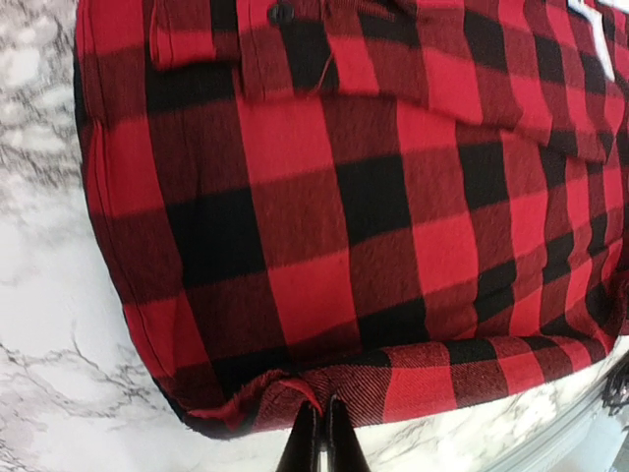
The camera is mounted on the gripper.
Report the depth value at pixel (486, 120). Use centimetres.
Approx. 17.0 centimetres.

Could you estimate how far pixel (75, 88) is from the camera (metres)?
Approx. 0.108 metres.

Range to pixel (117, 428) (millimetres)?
Approx. 142 millimetres.

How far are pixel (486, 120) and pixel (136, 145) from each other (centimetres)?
Approx. 18.5 centimetres.

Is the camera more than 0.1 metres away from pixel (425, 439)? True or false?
True.

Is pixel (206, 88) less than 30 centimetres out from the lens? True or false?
True.

